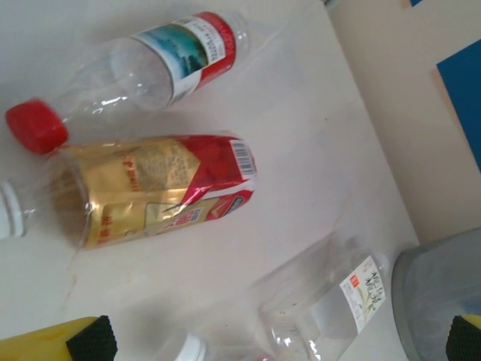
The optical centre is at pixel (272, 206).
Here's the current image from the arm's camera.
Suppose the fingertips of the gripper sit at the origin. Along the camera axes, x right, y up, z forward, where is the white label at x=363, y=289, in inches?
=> 3.8, -2.1, 10.6
